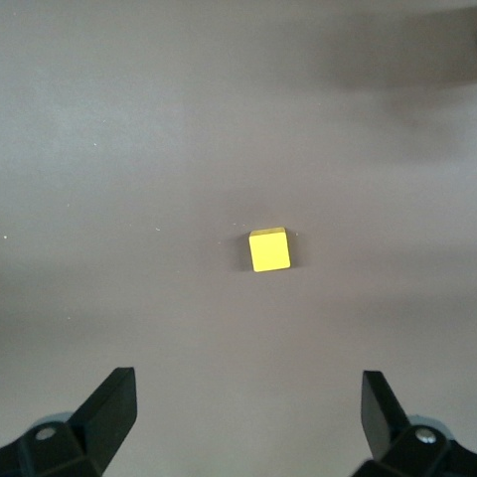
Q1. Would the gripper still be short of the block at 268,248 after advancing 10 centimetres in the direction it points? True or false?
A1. True

